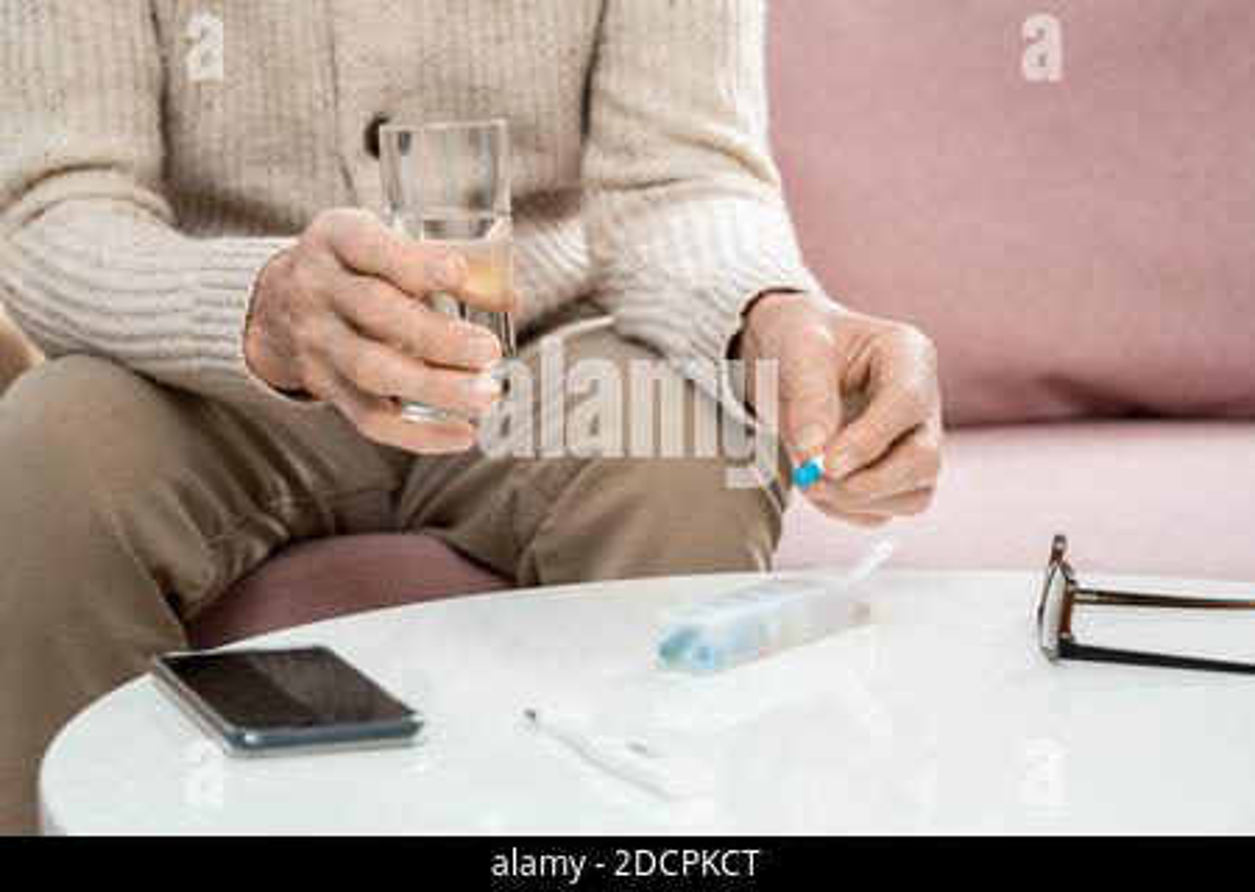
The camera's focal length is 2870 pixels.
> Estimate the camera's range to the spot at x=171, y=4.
178 cm
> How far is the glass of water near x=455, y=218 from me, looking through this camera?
146 cm
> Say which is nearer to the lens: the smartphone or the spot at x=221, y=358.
the smartphone
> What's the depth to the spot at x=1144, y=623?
142 cm
